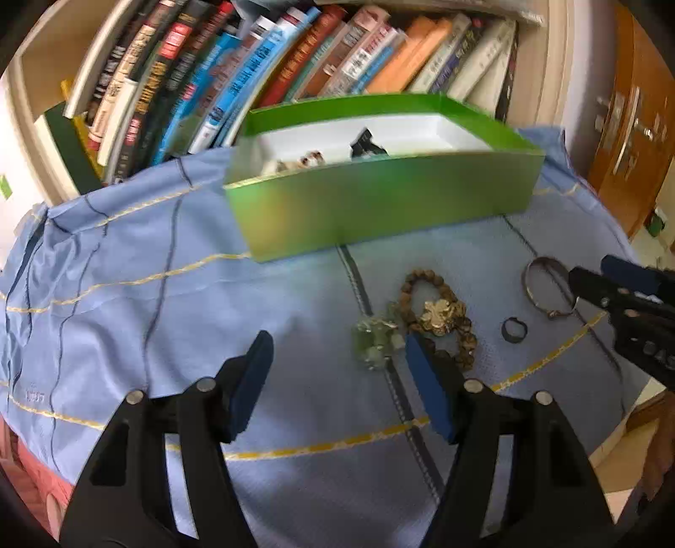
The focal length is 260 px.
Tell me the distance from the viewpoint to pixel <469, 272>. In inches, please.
Somewhere near 7.2 in.
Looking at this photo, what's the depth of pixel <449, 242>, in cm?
Depth: 20.4 cm.
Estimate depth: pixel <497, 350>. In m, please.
Close to 0.141 m.
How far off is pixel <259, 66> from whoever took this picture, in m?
Estimated at 0.244 m.
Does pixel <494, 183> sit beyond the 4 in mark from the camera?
Yes
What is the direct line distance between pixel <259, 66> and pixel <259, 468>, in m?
Around 0.396 m, point to point.
